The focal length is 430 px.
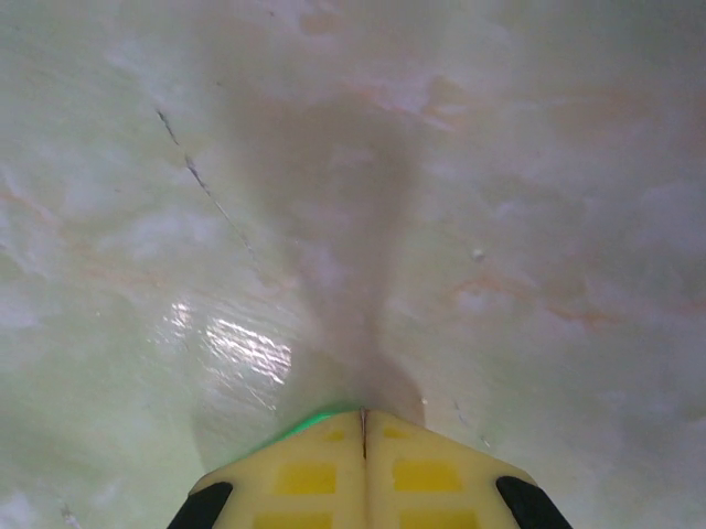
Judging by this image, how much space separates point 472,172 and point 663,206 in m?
0.04

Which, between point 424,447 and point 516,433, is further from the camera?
point 516,433

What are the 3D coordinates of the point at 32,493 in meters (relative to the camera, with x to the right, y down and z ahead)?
(-0.087, 0.061, 0.114)

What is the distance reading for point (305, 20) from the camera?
8.4 centimetres

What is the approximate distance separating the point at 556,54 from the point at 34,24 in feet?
0.35

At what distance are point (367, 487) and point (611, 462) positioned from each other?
0.07 meters

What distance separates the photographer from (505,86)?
83 mm

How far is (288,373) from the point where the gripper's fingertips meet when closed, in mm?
22

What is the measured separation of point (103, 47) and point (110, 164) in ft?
0.08

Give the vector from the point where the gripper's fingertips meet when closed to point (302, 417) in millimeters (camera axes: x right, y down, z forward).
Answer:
(-14, 0, 9)

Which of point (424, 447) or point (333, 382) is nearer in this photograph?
point (424, 447)

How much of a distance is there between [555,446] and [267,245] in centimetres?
7.9

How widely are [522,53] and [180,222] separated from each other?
0.257 feet

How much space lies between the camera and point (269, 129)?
8.9 cm

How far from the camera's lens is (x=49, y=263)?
0.329 ft

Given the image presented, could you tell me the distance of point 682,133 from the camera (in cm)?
8.2

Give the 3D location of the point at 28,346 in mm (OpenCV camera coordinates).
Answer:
(-81, 20, 105)

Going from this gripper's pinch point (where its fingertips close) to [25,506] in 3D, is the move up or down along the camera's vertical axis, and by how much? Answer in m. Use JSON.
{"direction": "down", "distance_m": 0.029}

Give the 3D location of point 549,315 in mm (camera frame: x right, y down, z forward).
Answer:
(41, 11, 91)

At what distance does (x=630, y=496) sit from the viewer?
0.10 metres

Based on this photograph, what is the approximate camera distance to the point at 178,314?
0.10m

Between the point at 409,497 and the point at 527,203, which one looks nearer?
the point at 409,497

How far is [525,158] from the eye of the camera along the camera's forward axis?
8.5cm

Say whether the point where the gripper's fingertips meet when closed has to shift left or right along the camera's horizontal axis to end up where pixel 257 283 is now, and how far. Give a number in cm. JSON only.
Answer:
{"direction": "left", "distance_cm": 2.4}

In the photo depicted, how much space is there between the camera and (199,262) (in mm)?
96
